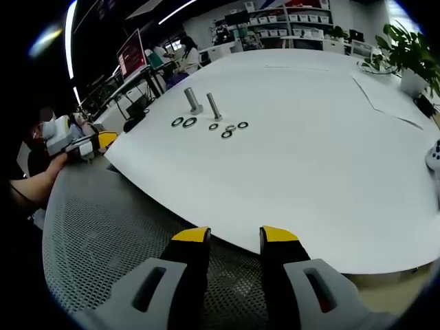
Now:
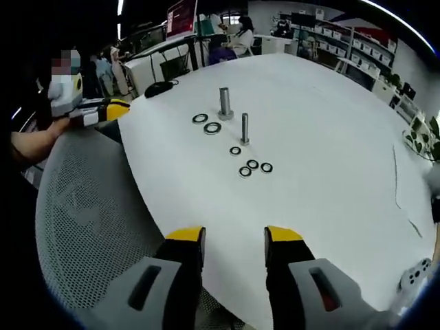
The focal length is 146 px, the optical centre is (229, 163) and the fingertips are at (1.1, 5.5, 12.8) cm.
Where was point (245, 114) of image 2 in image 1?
[209, 93]
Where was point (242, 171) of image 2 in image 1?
[224, 135]
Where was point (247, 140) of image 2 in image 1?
[219, 116]
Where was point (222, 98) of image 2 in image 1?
[189, 97]
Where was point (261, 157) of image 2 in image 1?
[236, 121]
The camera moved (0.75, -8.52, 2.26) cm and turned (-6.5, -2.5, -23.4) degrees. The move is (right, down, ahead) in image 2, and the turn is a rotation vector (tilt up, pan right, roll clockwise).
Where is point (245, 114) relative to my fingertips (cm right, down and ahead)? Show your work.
Same point in image 1: (209, 93)
Lens distortion: too large to triangulate
Depth ≈ 20.7 cm
Right of the camera ≈ 2.4 cm
Down from the camera ≈ -7.3 cm
From the fingertips = (right, down, depth) − fingertips = (2.4, -7.3, 20.7) − (1.1, 5.5, 12.8) = (1.3, -12.8, 7.9) cm
Is that point where the fingertips would close? no
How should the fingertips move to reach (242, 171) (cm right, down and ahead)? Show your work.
Same point in image 1: (224, 135)
Lens distortion: small
Without the rotation = (224, 135) rotated by (6.5, 2.5, 23.4) degrees = (245, 119)
Disparity in y = 119 − 171 = -52 px
Pixels from centre = 119 − 163 = -44 px
Depth = (focal length × move down − pixels from centre × move ahead) ÷ disparity = (146 × (-8.52) − (-44) × 2.26) ÷ (-52) = (-1243.92 − (-99.44)) ÷ (-52) = -1144.48 ÷ (-52) = 22.0 cm
Right of the camera = (x − centre x) × depth ÷ focal length = (242 − 229) × 22.0 ÷ 146 = 2.0 cm
Down from the camera = (y − centre y) × depth ÷ focal length = (171 − 163) × 22.0 ÷ 146 = 1.2 cm
From the fingertips = (right, down, depth) − fingertips = (2.0, 1.2, 22.0) − (1.1, 5.5, 12.8) = (0.9, -4.3, 9.2) cm
Is that point where the fingertips would close? no
